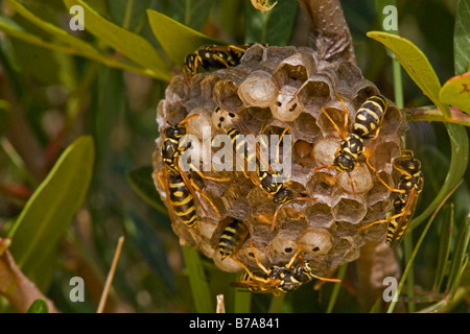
| the green leaf at [51, 210] depth from viewpoint | 155 millimeters |
| camera depth of the yellow and black striped wasp at [180, 176] | 139 millimeters |
| the green leaf at [51, 210] measured width | 8 millimeters |
| the yellow and black striped wasp at [180, 176] estimated length | 15 millimeters |
| the grass blade at [416, 252] observed depth | 133 millimeters |
